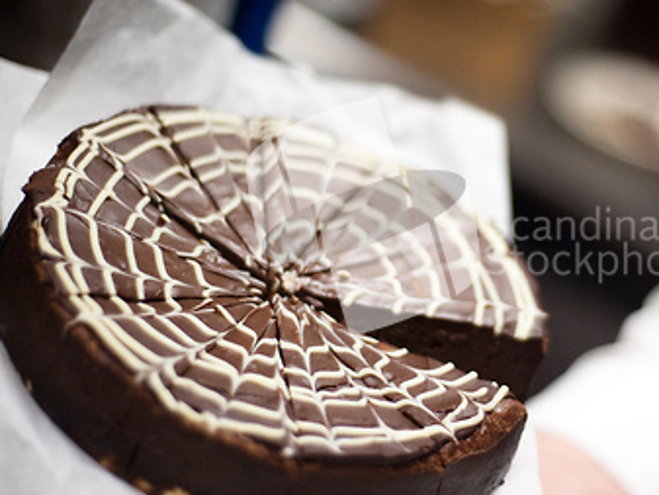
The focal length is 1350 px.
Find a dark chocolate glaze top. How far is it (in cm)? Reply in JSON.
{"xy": [276, 280], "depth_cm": 65.1}
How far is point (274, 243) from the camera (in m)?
0.67
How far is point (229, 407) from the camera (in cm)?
60.1
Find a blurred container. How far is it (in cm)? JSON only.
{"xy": [638, 112], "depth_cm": 148.3}
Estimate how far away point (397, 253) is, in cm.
67.8
